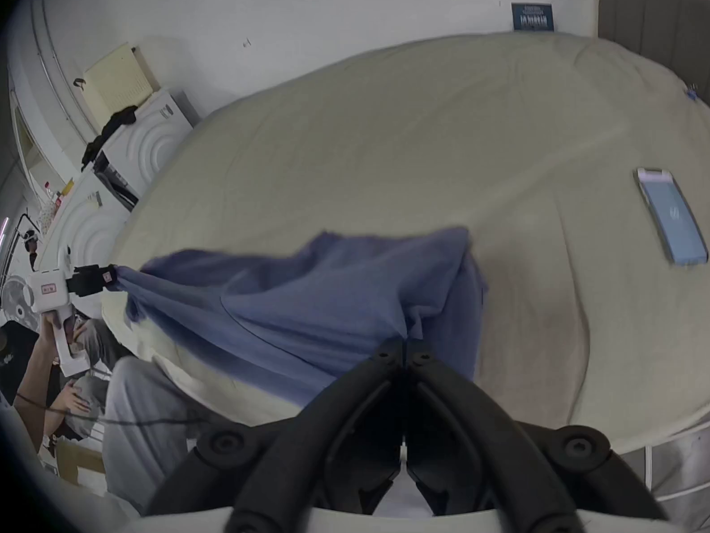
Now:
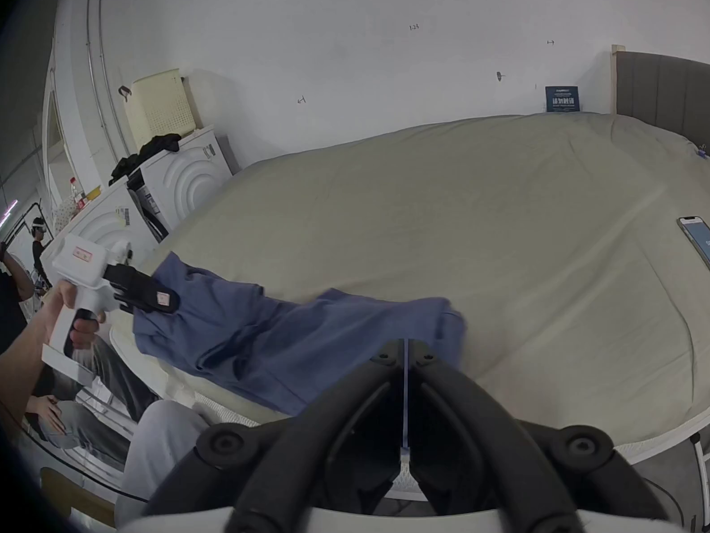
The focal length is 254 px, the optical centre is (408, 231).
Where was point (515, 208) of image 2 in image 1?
[408, 148]
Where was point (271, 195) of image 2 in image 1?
[211, 150]
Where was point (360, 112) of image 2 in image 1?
[306, 45]
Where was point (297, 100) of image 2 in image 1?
[243, 43]
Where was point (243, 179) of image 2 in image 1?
[198, 133]
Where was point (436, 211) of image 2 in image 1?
[326, 156]
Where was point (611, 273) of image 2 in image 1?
[496, 242]
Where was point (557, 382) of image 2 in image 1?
hidden
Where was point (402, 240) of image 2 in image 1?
[285, 193]
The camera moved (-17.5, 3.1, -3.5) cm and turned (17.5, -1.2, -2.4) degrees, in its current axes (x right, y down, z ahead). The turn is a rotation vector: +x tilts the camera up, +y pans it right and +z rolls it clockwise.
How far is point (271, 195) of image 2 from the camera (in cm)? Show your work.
In image 1: (211, 150)
Lens distortion: too large to triangulate
Depth by eye ≈ 74.0 cm
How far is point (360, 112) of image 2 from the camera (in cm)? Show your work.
In image 1: (306, 45)
Lens distortion: too large to triangulate
Depth by eye ≈ 114.4 cm
